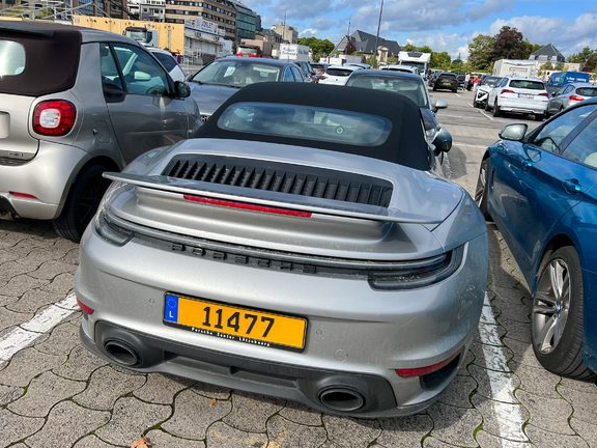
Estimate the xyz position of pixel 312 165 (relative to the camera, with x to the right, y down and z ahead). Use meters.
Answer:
(0.06, -0.25, 2.29)

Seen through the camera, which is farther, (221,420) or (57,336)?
(57,336)

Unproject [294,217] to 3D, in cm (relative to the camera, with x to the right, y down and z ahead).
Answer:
(-1, -2, 192)

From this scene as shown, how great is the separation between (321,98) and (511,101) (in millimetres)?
18456

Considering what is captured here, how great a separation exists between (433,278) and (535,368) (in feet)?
4.69

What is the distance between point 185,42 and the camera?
6616 cm

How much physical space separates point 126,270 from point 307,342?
72cm

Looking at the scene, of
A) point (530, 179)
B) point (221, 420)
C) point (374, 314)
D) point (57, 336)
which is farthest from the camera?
point (530, 179)

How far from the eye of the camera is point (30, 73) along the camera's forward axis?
368cm

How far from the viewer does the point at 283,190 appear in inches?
85.7

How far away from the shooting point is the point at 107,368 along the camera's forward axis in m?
2.61

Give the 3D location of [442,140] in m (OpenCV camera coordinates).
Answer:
(1.05, -0.61, 3.96)

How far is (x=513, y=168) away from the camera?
4.21m

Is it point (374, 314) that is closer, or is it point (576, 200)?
point (374, 314)

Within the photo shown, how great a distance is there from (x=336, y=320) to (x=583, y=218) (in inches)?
64.2

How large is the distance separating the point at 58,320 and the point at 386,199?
2.03 meters

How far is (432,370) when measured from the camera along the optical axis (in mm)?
2018

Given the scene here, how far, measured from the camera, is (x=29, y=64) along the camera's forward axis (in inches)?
146

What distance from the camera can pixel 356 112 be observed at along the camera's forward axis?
2.98 metres

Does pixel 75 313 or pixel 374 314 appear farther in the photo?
pixel 75 313

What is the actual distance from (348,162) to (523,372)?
1.57 m

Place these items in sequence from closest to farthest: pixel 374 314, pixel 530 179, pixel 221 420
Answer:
pixel 374 314 → pixel 221 420 → pixel 530 179

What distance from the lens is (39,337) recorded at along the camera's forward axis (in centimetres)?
284
